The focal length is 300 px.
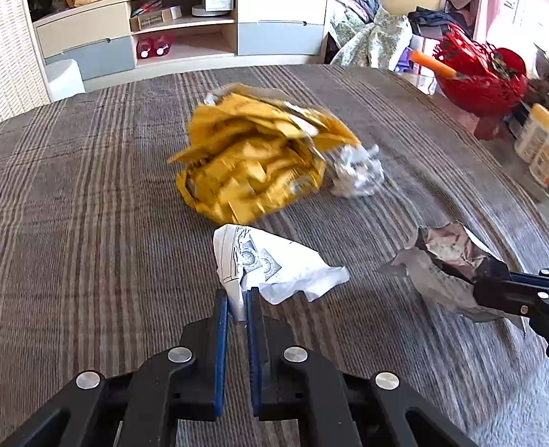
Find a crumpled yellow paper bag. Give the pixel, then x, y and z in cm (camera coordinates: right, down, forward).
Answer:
[257, 168], at (-1.1, -3.6, 19.1)

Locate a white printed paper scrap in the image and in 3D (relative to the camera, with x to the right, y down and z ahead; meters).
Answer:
(274, 264), at (0.000, 0.021, 0.147)

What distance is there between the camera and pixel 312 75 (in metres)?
0.433

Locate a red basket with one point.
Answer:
[483, 77]

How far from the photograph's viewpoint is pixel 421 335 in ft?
0.584

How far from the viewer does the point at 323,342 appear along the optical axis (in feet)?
0.563

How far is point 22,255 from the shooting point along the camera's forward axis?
180 millimetres

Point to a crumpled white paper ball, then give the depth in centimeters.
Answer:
(358, 171), 23.8 centimeters

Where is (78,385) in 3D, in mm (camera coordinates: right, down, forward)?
(-50, 43, 56)

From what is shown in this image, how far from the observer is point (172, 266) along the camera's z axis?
0.195 metres

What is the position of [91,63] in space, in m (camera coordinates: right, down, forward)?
(-0.847, -0.771, 1.057)

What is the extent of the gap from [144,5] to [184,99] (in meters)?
1.206

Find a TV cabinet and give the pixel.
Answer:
(185, 29)

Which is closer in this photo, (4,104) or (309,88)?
(309,88)

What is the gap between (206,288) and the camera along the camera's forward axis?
18.8 cm

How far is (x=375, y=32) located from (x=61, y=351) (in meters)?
1.687

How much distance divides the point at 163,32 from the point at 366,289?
5.223ft

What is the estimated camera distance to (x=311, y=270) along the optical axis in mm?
158

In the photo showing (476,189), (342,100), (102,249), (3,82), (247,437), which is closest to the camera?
(247,437)

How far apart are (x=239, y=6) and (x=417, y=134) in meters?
1.208

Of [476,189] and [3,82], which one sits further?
[3,82]

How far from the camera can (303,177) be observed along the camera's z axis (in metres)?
0.210
